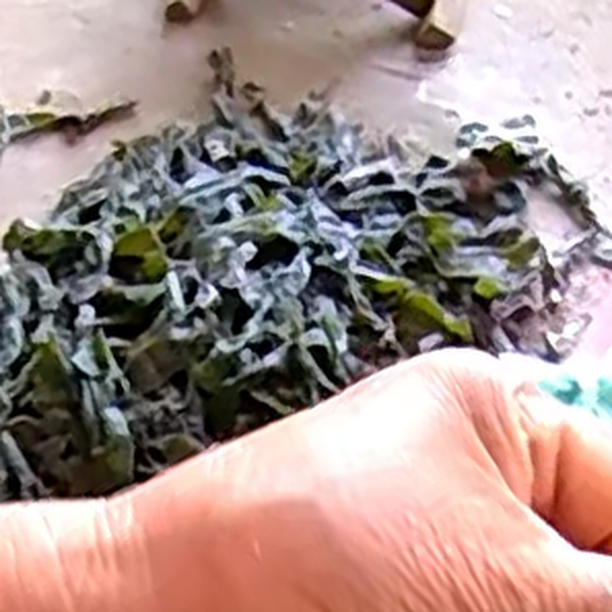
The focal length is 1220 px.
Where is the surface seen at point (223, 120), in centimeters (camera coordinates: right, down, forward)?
(-6.7, -15.0, 98.2)

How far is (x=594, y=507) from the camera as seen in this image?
0.735 ft

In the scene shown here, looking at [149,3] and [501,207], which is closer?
[501,207]

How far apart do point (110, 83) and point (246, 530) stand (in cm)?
87.9

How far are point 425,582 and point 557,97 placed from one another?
877mm

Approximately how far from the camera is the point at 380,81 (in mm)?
1034

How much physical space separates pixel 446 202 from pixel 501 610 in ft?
2.352

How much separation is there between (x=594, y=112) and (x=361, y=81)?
19.7 cm

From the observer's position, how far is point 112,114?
1.000 m

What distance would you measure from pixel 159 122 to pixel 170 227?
0.639 feet

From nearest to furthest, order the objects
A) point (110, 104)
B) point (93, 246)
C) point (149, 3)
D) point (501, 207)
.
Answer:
point (93, 246) → point (501, 207) → point (110, 104) → point (149, 3)

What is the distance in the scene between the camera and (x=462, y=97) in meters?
1.015

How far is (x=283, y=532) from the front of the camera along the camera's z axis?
0.196 metres

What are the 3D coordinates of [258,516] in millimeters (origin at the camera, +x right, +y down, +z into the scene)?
(-8, 34, 197)

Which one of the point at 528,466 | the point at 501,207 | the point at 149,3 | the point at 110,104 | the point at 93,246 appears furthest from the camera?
the point at 149,3

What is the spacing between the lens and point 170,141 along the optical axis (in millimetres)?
964

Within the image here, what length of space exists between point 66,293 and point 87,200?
0.405 feet

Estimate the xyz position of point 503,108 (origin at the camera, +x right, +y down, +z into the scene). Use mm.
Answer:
(164, -164, 1002)

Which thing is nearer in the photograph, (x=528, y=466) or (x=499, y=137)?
(x=528, y=466)

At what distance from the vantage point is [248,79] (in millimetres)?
1020

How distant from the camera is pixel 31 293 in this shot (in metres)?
0.848

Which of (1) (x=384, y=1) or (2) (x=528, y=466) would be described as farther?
(1) (x=384, y=1)

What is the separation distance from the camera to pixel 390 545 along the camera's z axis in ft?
0.642
